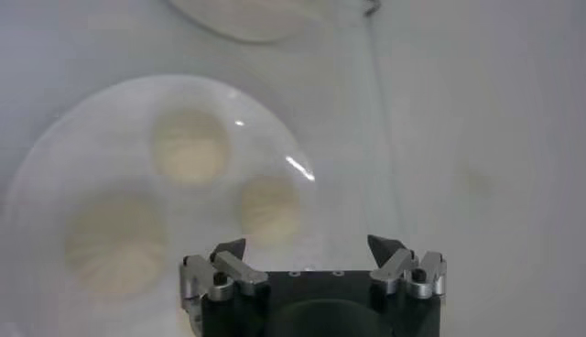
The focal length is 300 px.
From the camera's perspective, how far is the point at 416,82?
0.532 metres

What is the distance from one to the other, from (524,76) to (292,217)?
1.220 ft

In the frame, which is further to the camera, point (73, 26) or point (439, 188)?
point (439, 188)

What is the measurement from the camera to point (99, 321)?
250mm

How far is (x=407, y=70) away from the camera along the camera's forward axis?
1.789 feet

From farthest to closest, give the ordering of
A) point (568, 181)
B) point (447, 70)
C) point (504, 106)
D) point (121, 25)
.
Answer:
point (447, 70) > point (504, 106) > point (568, 181) > point (121, 25)

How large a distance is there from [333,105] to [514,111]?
0.254 m

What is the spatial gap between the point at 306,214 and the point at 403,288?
0.248m

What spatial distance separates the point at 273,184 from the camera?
377 millimetres

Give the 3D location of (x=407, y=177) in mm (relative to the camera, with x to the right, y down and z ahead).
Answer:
(203, 5, 542)

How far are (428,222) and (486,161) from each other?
0.441 ft

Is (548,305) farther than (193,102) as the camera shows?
Yes

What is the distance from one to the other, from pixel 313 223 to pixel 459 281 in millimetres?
266

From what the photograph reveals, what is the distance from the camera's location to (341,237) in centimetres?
44.0

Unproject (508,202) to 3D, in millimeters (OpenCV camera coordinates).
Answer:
(301, 40, 422)

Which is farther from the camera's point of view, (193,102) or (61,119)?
(193,102)

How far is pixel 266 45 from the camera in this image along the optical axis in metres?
0.422

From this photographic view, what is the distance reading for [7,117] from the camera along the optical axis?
9.54 inches

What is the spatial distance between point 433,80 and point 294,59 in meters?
0.243

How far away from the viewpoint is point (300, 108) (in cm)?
43.9

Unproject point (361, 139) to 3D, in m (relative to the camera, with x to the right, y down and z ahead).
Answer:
(0.111, -0.058, 0.508)

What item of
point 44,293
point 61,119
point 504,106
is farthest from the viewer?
point 504,106

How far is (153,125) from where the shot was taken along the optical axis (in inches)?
11.71
